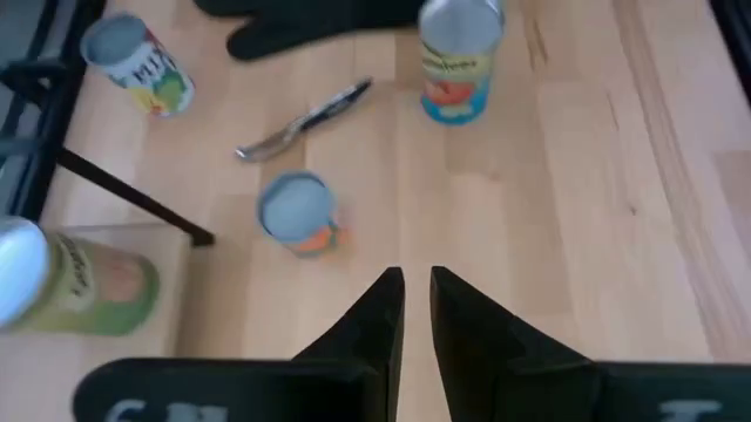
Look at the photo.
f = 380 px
Q1. how wide would u say the silvery-topped can @ column 121, row 47 is
[A] 0.058 metres [B] 0.014 metres [C] 0.029 metres [D] 0.007 metres
A1. [A]

